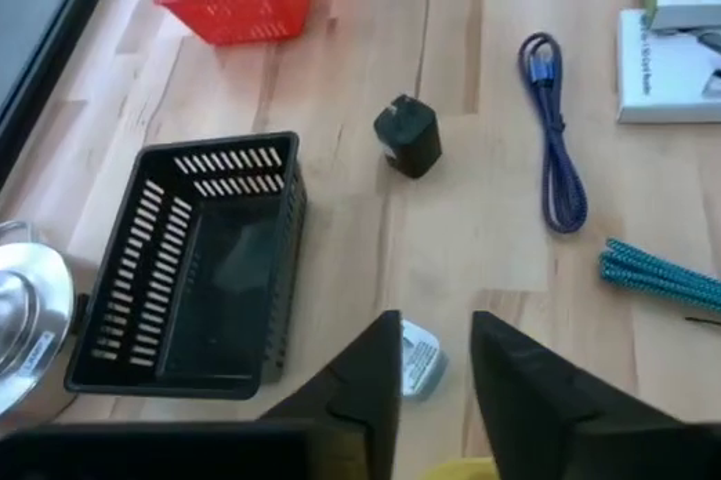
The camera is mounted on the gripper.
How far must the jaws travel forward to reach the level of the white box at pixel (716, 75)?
About 19.1 cm.
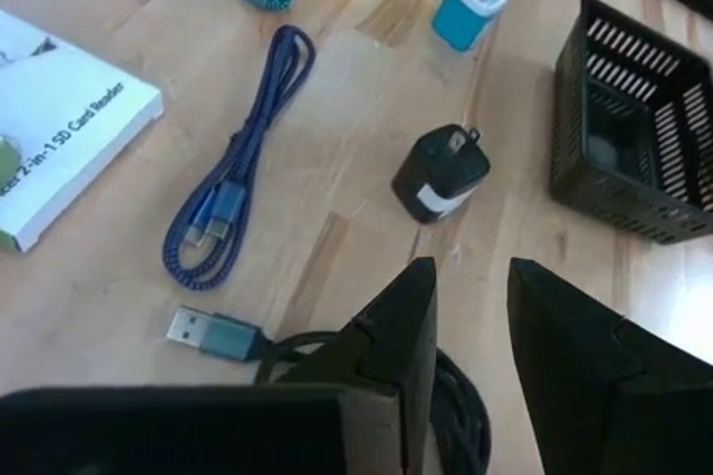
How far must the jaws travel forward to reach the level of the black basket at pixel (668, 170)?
About 23.6 cm.
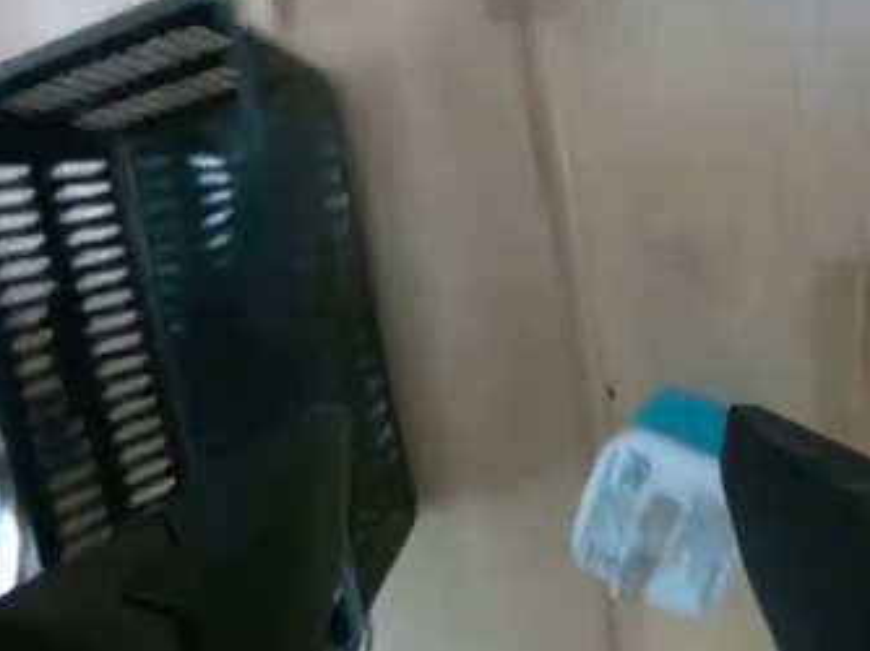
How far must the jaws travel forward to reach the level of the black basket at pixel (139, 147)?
About 16.6 cm.
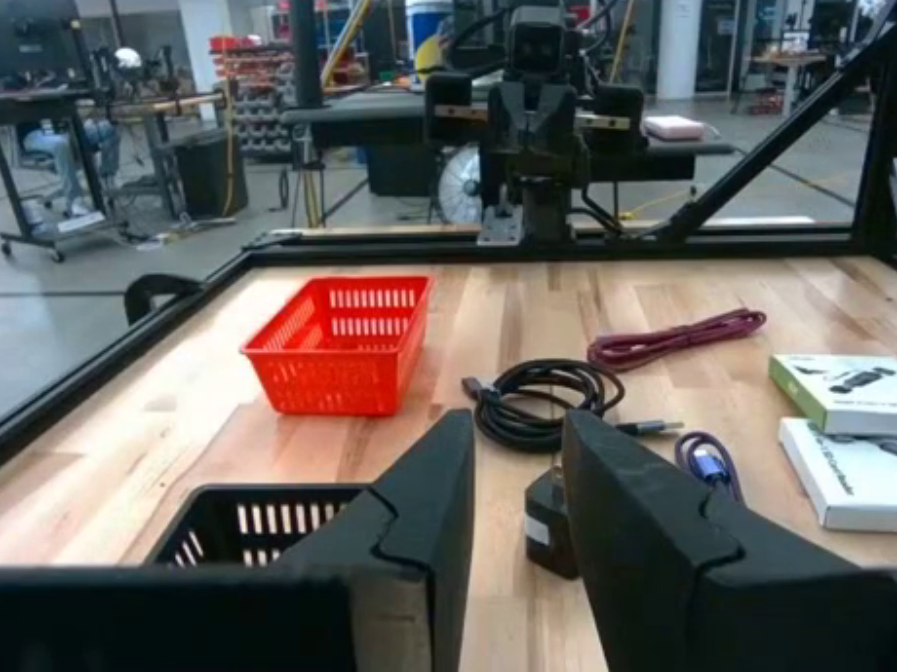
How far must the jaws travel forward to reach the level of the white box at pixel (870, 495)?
About 14.4 cm.
